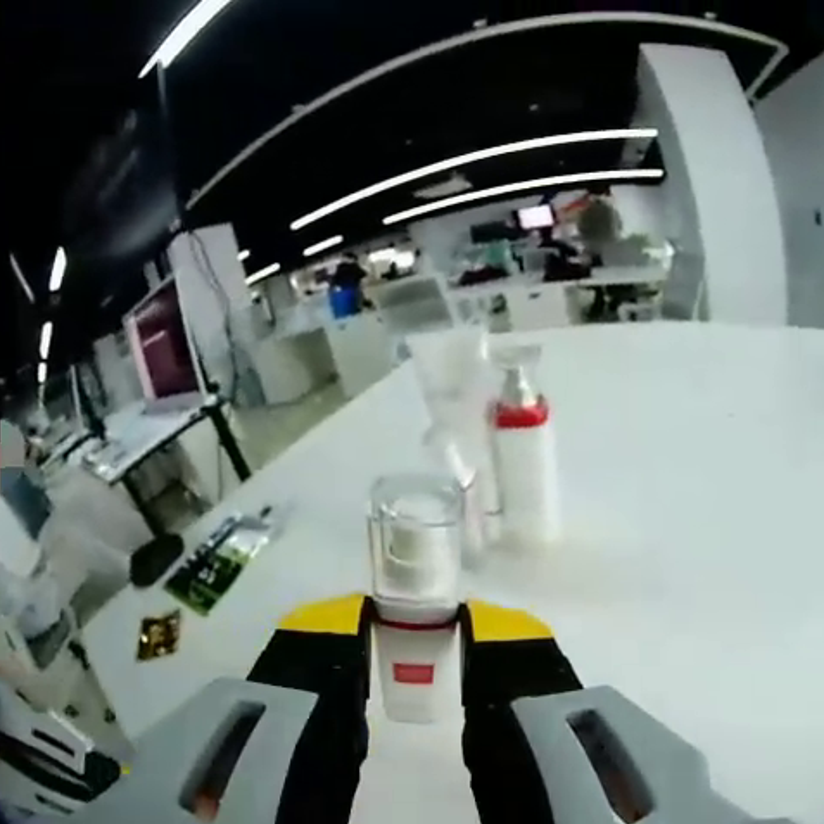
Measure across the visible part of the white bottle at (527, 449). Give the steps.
Actual span ≈ 4.5 cm
Edge pixels: (493, 453), (555, 447)
Span in the image = √((555 - 493)² + (453 - 447)²) = 62 px
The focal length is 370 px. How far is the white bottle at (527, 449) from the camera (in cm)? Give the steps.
Distance from the camera = focal length × actual span / span in the image = 370 × 4.5 / 62 = 26.9 cm
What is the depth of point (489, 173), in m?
3.585
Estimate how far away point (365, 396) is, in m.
0.785
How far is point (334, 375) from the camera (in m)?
3.654
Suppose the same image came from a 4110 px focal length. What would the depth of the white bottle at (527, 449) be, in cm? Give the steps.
Distance from the camera = focal length × actual span / span in the image = 4110 × 4.5 / 62 = 298.3 cm
